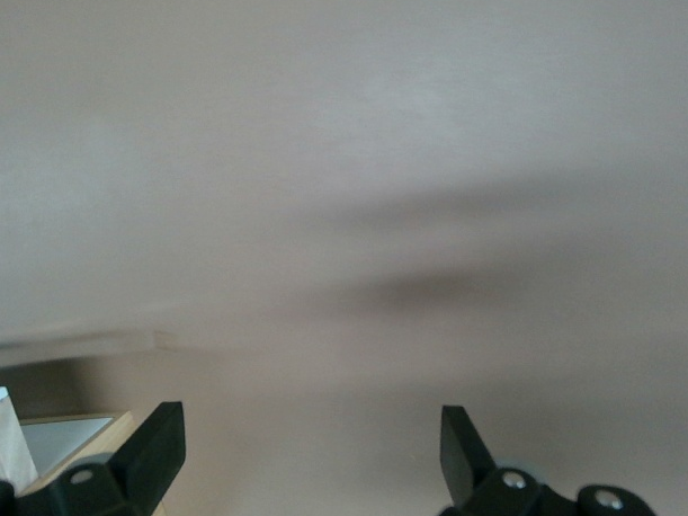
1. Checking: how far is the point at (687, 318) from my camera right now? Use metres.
0.38 m
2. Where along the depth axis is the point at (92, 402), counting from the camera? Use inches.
21 in
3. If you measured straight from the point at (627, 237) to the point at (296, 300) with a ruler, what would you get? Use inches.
12 in
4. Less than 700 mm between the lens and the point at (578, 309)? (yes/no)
Yes
